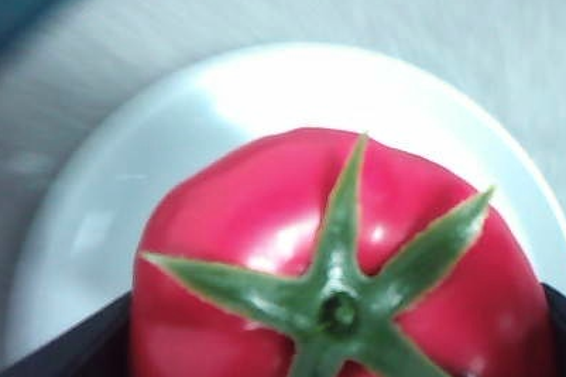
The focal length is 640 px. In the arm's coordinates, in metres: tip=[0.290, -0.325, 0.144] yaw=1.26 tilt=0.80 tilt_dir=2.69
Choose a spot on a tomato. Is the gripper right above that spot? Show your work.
Tomato: at (338, 322)
Where the gripper would land: (346, 306)
Offset right in the picture ≈ -0.005 m
Offset up in the picture ≈ -0.008 m
Picture right, in the arm's axes = (cos(yaw), sin(yaw)) = (cos(1.26), sin(1.26)) = (0.306, 0.952)
Picture up, in the arm's axes = (-sin(yaw), cos(yaw)) = (-0.952, 0.306)
Move = offset right × picture right + offset up × picture up = -0.005 × (0.306, 0.952) + (-0.008) × (-0.952, 0.306) = (0.006, -0.007) m
Goal = tip + move = (0.290, -0.325) + (0.006, -0.007) = (0.296, -0.332) m
Distance to move = √(0.006² + (-0.007)²) = 0.009 m
Lined up (within 0.02 m)? 0.009 < 0.02, so yes
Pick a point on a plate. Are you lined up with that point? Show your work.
Plate: at (106, 180)
Where the gripper would land: (346, 306)
Offset right in the picture ≈ -0.069 m
Offset up in the picture ≈ 0.059 m
Picture right, in the arm's axes = (cos(yaw), sin(yaw)) = (cos(1.26), sin(1.26)) = (0.306, 0.952)
Picture up, in the arm's axes = (-sin(yaw), cos(yaw)) = (-0.952, 0.306)
Move = offset right × picture right + offset up × picture up = -0.069 × (0.306, 0.952) + 0.059 × (-0.952, 0.306) = (-0.077, -0.048) m
Goal = tip + move = (0.290, -0.325) + (-0.077, -0.048) = (0.213, -0.373) m
Distance to move = √((-0.077)² + (-0.048)²) = 0.091 m
Lined up (within 0.02 m)? 0.091 ≥ 0.02, so no
